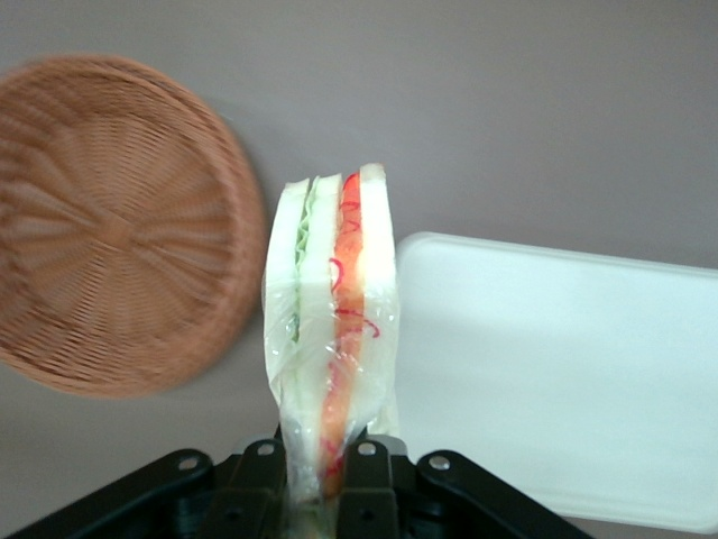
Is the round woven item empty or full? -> It is empty.
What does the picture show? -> A black gripper holds a plastic-wrapped sandwich above a grey surface with a round woven basket on the left and a white tray on the right.
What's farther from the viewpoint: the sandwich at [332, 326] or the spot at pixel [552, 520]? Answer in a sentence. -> Comparing the sandwich at [332, 326] with the spot at pixel [552, 520], the object at greater depth is the sandwich at [332, 326].
